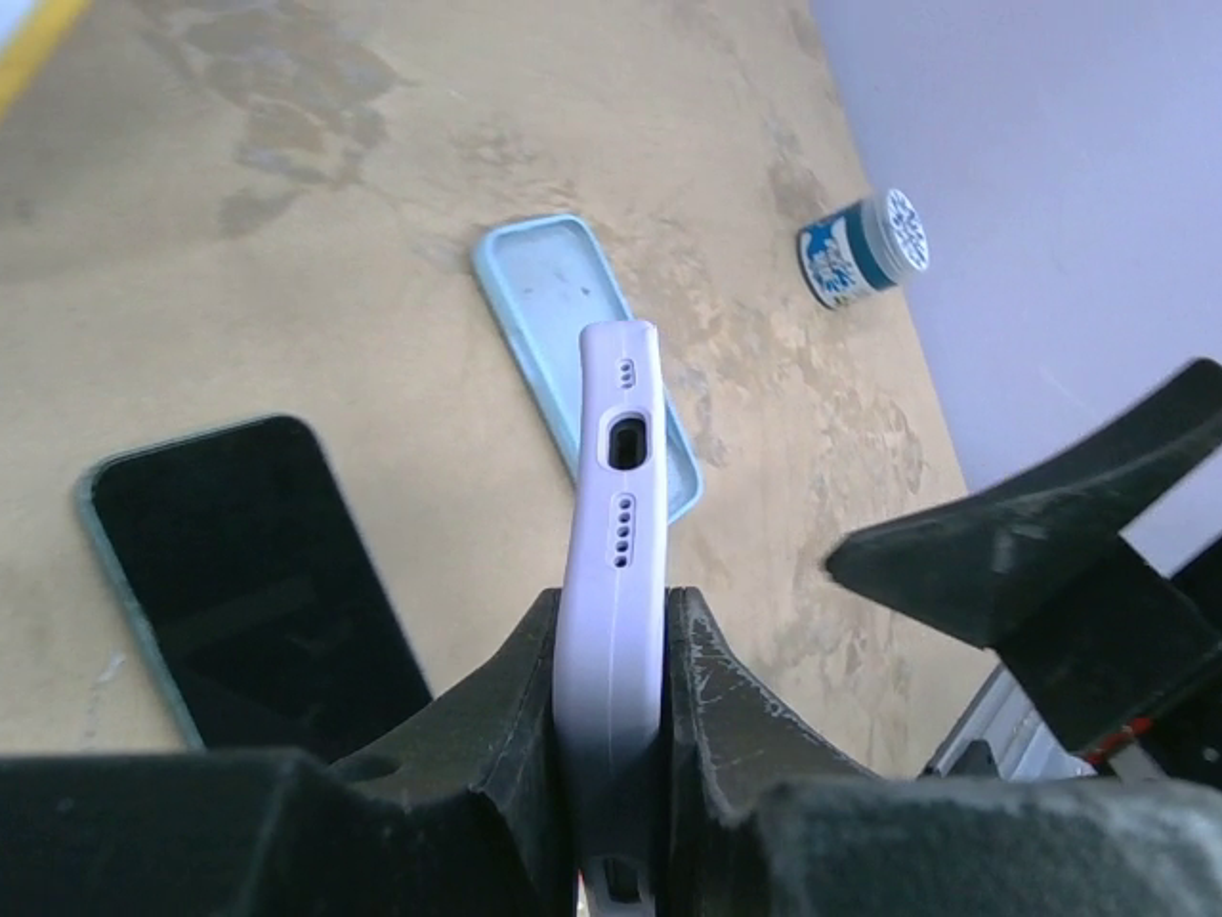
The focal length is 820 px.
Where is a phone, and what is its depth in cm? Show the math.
Location: (212, 511)
Edges: (139, 646), (362, 546)
Size in pixels = sqrt((362 - 139)^2 + (646 - 546)^2) = 244 px
True size ≈ 6.8 cm
Depth = focal length * true size / size in pixels = 820 * 6.8 / 244 = 22.9 cm
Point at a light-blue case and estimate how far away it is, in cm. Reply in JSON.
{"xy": [545, 276], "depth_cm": 37.2}
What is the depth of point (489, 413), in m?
0.333
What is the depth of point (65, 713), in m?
0.205
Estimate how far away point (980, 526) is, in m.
0.208
